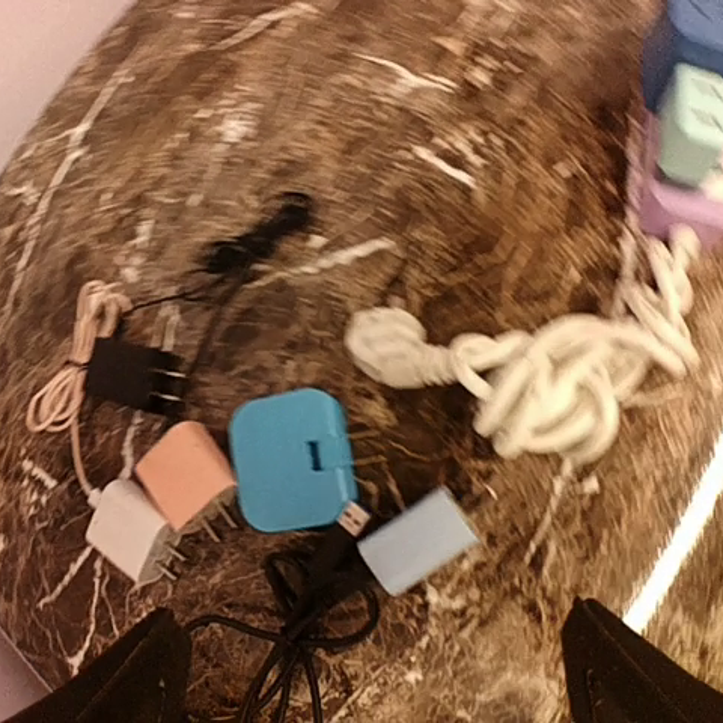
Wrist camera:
### To guard the blue plug located at (292, 458) against a sideways collision with the pink plug located at (711, 210), on which side of the blue plug located at (292, 458) should a bumper go, right or left?
right

### Suppose something hits the pink plug located at (711, 210) on the side opposite the blue plug located at (292, 458). Does the pink plug located at (711, 210) move right or left in the image?
left

